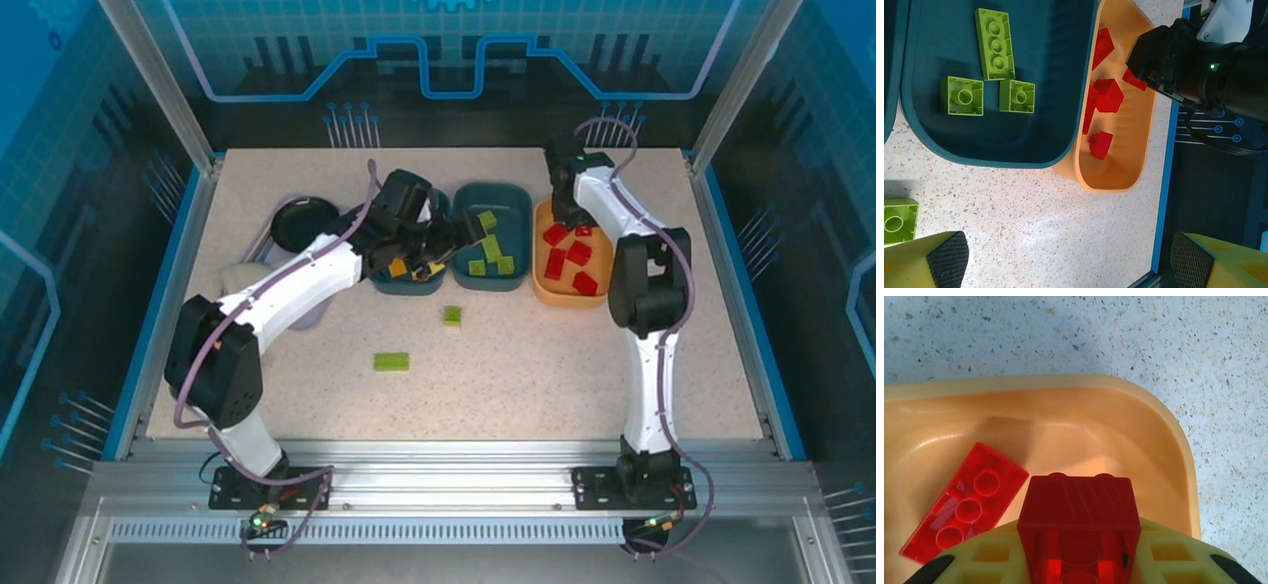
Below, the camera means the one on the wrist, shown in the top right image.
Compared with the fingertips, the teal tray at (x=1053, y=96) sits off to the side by 19mm left.
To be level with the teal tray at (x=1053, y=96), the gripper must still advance 217mm.
